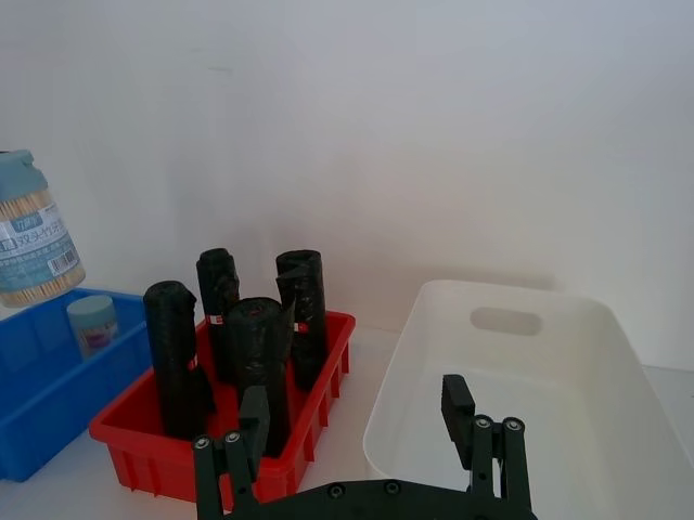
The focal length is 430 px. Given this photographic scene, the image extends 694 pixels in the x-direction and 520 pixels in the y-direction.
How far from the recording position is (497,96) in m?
0.47

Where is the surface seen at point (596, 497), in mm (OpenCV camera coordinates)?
(211, 200, 355)

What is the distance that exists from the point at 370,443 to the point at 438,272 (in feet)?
1.06

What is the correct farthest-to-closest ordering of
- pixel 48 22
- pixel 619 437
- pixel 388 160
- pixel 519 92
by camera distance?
pixel 48 22
pixel 388 160
pixel 519 92
pixel 619 437

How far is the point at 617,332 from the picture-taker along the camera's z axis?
397 millimetres

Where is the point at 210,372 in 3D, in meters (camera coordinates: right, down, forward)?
(-0.159, 0.132, 0.504)

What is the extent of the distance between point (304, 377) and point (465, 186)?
0.29 meters

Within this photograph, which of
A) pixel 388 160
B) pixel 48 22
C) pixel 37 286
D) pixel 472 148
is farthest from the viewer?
pixel 48 22

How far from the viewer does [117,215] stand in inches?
26.73

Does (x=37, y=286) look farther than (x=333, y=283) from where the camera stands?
No

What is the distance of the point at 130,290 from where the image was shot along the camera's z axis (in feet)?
2.40

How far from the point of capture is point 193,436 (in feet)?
1.36

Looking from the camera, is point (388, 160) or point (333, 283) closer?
point (388, 160)

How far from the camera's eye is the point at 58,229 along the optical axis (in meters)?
0.24

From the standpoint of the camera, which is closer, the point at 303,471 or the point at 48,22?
the point at 303,471

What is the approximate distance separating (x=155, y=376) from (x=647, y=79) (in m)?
0.56

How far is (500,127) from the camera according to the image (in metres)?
0.48

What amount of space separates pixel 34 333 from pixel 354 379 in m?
0.41

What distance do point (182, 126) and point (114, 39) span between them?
0.468ft

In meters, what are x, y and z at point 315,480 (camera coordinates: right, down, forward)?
(-0.027, 0.200, 0.385)

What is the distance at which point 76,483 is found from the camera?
0.38 meters

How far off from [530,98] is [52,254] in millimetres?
465

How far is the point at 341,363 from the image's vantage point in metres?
0.49
